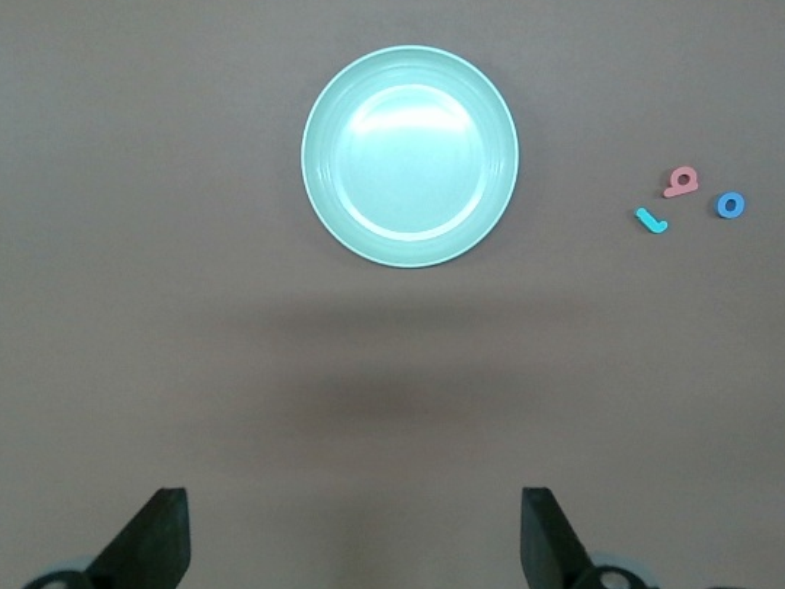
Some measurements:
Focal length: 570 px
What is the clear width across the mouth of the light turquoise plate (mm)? 185
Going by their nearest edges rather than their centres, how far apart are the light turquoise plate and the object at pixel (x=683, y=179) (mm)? 145
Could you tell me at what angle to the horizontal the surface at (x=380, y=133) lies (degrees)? 1
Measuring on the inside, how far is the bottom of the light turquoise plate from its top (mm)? 17
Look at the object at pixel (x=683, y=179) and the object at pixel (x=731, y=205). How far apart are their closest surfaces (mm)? 24
